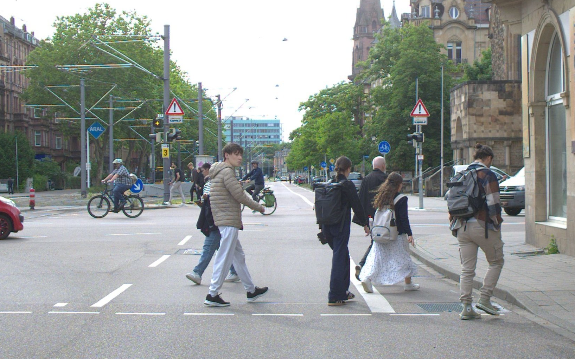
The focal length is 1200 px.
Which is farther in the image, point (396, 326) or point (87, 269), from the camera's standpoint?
point (87, 269)

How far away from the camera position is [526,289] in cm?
1452

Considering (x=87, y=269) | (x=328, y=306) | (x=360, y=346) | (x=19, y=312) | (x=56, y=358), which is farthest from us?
(x=87, y=269)

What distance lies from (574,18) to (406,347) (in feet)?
33.0

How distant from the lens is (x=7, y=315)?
39.9ft

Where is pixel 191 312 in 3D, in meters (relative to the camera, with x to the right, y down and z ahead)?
(-1.03, 1.41, 12.88)

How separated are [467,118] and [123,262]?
5877 cm

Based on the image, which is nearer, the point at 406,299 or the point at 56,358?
the point at 56,358

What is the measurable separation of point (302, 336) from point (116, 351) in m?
1.86

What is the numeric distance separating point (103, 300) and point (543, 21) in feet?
35.1

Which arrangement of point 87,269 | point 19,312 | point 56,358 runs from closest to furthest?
point 56,358 < point 19,312 < point 87,269

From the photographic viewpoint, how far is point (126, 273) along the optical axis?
1756cm

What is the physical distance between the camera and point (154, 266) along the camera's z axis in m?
19.1

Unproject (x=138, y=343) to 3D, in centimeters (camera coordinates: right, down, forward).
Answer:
(-128, 140, 1032)

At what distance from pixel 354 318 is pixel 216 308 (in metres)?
1.73

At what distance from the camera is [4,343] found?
10.2 m

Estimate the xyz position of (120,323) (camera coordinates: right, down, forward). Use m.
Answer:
(-1.62, 1.40, 11.71)

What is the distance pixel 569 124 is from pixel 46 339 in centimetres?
1305

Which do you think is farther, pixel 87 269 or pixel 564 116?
pixel 564 116

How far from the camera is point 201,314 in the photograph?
12544 millimetres

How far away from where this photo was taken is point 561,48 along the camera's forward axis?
20.9m

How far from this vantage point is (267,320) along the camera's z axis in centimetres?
1211

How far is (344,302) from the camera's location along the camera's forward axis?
13.3 meters
